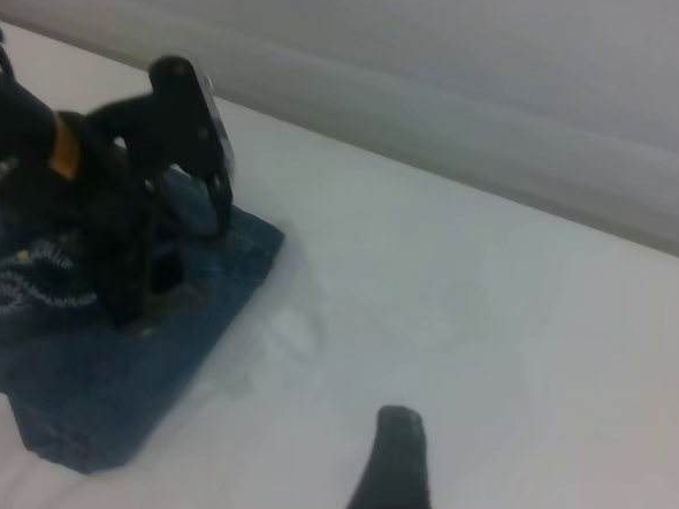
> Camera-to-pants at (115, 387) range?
56cm.
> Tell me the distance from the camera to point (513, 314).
60cm.
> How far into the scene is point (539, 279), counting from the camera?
62cm.
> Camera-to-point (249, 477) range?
56cm.
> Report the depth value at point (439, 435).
57cm.
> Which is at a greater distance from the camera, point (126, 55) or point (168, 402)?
Point (126, 55).
